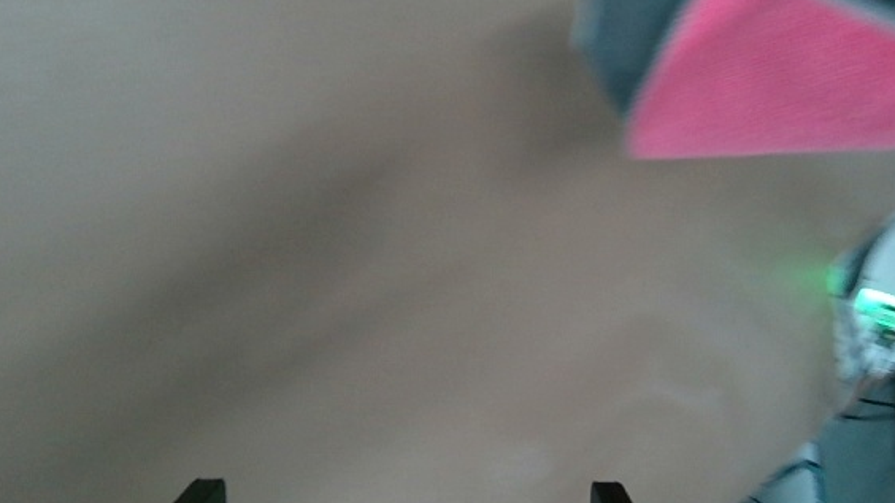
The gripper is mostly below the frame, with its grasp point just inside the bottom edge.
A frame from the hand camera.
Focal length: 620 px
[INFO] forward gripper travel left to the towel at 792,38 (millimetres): 152
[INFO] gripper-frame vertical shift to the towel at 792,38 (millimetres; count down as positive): -159
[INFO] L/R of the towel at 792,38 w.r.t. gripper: right
